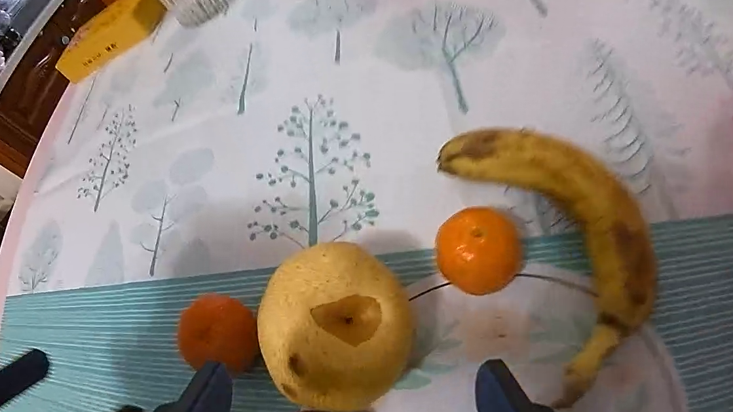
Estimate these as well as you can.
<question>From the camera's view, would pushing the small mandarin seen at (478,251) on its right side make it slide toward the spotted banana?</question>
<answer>No</answer>
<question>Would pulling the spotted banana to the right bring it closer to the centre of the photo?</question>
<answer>No</answer>
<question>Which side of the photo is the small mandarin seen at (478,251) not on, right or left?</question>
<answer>Left</answer>
